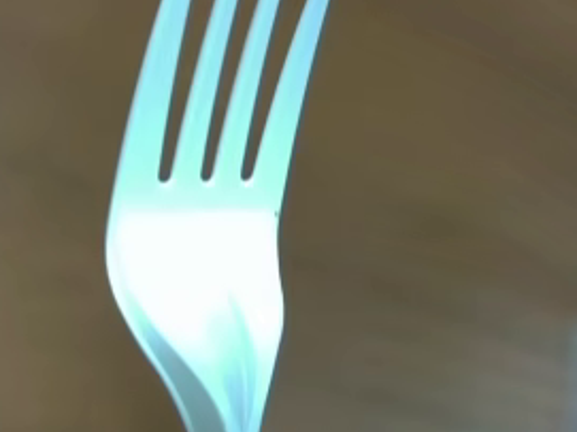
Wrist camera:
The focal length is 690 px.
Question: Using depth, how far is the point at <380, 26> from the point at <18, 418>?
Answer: 0.225 m

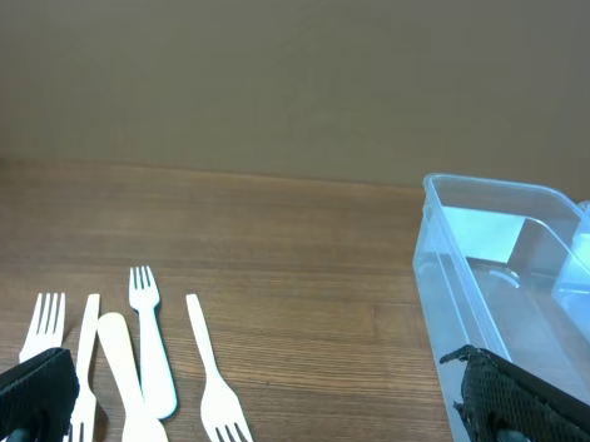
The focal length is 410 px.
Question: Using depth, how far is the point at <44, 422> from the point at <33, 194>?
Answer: 0.519 m

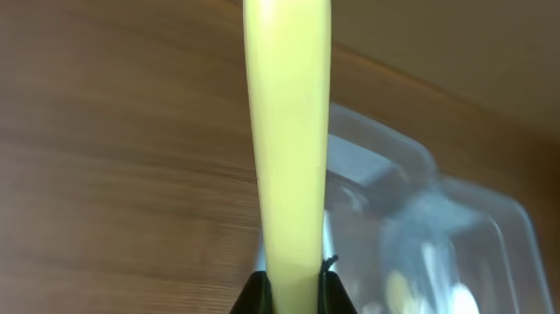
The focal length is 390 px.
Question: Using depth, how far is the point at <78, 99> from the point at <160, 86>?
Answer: 0.074 m

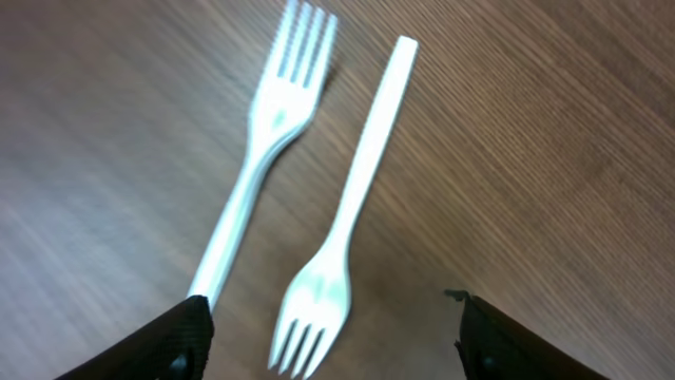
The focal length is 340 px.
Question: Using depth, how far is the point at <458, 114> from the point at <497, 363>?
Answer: 0.119 m

